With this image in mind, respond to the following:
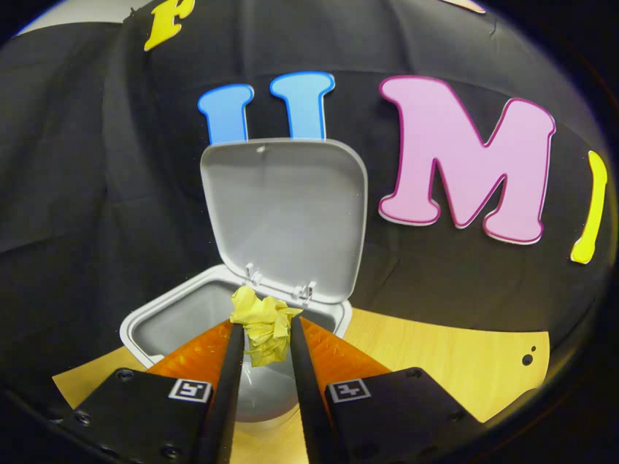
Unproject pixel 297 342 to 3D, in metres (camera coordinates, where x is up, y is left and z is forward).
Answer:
(-0.066, 0.004, 0.113)

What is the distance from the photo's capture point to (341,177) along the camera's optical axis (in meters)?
0.191

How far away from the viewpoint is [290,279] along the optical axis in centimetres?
27.0

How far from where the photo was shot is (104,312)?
0.585 metres

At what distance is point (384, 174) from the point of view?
1.353ft

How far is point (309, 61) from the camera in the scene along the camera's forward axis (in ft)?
1.160

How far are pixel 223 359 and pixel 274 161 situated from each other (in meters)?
0.183

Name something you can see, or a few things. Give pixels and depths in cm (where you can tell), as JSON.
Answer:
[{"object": "light wooden table", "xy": [447, 360]}, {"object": "grey desktop bin", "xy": [169, 319], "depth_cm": 23.2}, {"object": "yellow crumpled paper", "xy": [263, 324], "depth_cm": 13.2}]

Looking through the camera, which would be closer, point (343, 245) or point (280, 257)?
point (343, 245)

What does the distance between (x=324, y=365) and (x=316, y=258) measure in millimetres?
157

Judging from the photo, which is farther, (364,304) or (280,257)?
(364,304)

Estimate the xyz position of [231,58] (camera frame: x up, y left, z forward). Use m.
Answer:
(0.433, 0.142, 0.359)

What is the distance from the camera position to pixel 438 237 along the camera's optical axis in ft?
1.376

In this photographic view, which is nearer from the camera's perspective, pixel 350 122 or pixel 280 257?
pixel 280 257

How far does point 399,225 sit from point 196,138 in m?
0.467

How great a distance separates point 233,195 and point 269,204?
43 millimetres

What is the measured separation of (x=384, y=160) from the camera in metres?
0.401

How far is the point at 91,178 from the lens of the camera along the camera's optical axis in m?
0.432
